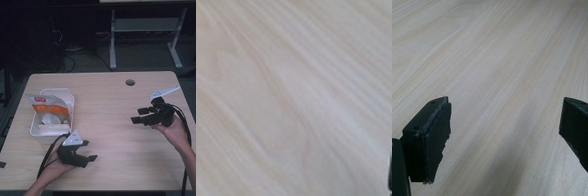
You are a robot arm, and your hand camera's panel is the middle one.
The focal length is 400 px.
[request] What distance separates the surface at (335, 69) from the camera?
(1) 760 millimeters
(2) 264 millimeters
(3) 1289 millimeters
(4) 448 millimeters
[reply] 2
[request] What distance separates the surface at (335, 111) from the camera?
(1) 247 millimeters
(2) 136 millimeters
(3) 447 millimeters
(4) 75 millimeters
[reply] 1
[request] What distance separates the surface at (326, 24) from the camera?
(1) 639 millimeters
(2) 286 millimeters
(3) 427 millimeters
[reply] 2
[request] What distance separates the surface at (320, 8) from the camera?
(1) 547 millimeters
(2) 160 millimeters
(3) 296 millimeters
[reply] 3
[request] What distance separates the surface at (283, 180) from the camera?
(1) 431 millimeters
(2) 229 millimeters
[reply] 2
